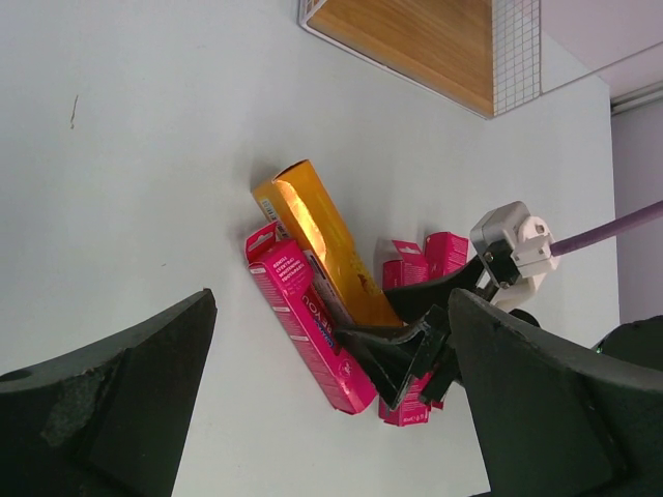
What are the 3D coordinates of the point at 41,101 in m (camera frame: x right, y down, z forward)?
(-0.200, -0.102, 0.272)

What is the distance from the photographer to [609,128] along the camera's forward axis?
784 mm

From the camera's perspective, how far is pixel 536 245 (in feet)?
0.77

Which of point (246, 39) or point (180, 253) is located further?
point (246, 39)

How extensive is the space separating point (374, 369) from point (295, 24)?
33.3 cm

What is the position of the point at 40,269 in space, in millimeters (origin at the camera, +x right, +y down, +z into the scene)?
(-194, 12, 263)

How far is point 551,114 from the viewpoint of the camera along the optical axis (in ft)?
2.17

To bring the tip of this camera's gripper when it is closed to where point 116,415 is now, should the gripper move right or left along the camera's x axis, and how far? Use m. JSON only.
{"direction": "left", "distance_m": 0.044}

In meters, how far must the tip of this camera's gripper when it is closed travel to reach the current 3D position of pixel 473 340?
0.05

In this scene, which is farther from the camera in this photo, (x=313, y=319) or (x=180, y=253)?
(x=313, y=319)

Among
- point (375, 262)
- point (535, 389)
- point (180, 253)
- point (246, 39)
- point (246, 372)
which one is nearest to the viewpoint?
point (535, 389)

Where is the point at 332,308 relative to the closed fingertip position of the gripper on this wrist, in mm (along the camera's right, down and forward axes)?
(-1, 31, 202)

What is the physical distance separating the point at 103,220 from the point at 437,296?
26.2 cm

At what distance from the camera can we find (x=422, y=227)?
46.7 centimetres

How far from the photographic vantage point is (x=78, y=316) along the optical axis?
273 millimetres

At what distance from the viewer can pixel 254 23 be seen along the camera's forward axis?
36.9 centimetres

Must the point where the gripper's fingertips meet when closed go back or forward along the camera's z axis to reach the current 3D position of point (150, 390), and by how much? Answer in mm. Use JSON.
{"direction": "back", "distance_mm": 51}

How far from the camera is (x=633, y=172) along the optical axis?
2.691ft

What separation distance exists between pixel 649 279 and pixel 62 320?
928 mm

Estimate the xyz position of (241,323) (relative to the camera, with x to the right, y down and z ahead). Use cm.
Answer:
(-7.8, 6.0, 33.6)

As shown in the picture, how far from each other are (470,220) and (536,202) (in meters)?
0.16

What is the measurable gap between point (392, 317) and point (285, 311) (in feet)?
0.32

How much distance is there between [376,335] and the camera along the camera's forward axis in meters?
0.31

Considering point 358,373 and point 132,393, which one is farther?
point 358,373

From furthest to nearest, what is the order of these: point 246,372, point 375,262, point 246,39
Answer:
point 375,262 → point 246,39 → point 246,372

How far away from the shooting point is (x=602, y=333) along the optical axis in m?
0.69

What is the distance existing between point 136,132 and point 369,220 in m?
0.23
